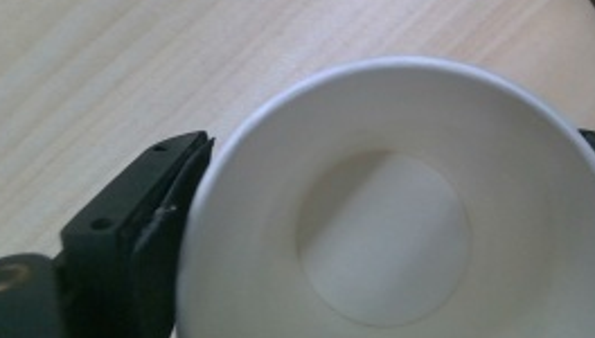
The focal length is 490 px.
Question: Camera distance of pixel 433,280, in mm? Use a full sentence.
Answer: From the viewpoint of this photo, pixel 433,280 is 142 mm away.

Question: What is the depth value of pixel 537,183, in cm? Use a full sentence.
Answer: The z-distance from the camera to pixel 537,183 is 9.0 cm.

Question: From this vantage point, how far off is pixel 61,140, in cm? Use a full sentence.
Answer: Pixel 61,140 is at a depth of 17.0 cm.

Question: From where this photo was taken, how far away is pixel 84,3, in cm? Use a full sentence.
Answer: From the viewpoint of this photo, pixel 84,3 is 17.0 cm away.

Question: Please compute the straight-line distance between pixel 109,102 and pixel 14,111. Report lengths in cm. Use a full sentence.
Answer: The distance separating pixel 109,102 and pixel 14,111 is roughly 3.3 cm.

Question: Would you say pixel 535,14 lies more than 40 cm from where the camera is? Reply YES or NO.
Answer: NO

